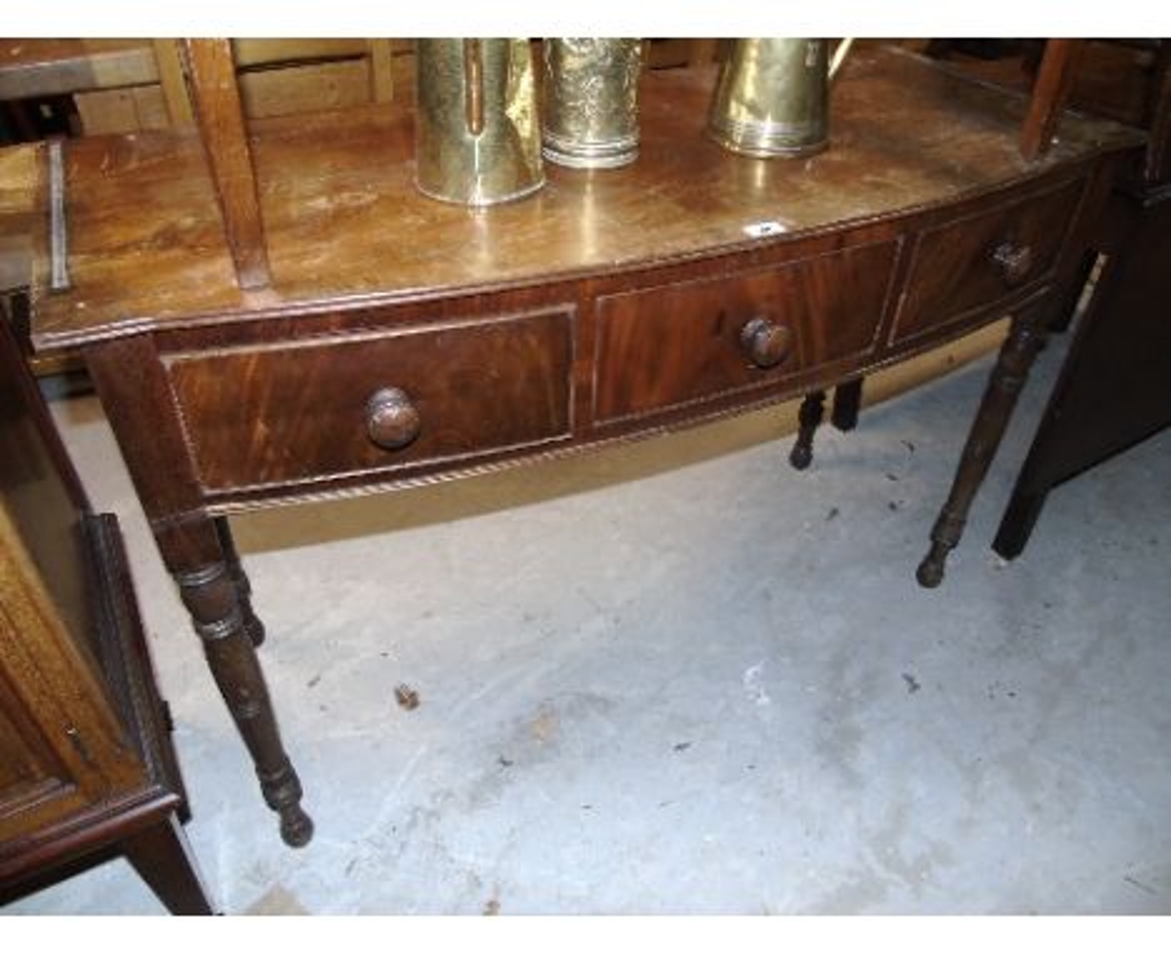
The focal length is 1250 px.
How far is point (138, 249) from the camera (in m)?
1.366
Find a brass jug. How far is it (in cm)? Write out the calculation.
Pixel: (476, 121)
Endpoints: (469, 41), (484, 203)
Apparent size = √((484 − 469)² + (203 − 41)²) = 163 px
Real size ≈ 18.6 cm
Depth = focal length × real size ÷ apparent size = 1250 × 18.6 ÷ 163 = 142.6 cm
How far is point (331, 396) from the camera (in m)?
1.362
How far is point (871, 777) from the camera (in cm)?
201.4
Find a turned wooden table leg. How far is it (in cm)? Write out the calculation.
Pixel: (196, 556)
Endpoints: (116, 341), (306, 842)
Apparent size = √((306 − 116)² + (842 − 341)²) = 536 px
Real size ≈ 60.7 cm
Depth = focal length × real size ÷ apparent size = 1250 × 60.7 ÷ 536 = 141.6 cm
